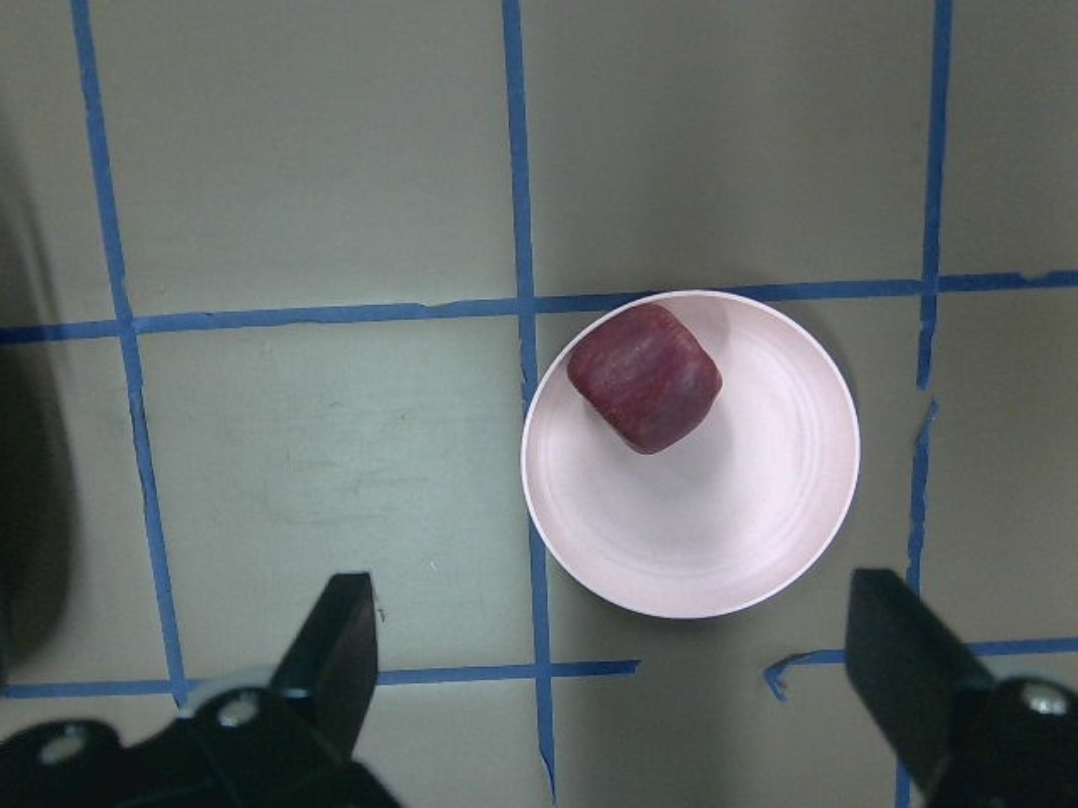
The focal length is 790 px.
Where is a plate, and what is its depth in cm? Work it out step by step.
Location: (704, 526)
Edge pixels: (521, 454), (858, 454)
Apparent size = 858 - 521 = 337 px
Real size ≈ 19.7 cm
Distance = focal length · real size / apparent size = 790 · 19.7 / 337 = 46.2 cm
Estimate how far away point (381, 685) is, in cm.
51.5
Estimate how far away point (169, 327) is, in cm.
46.7
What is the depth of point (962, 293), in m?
0.47
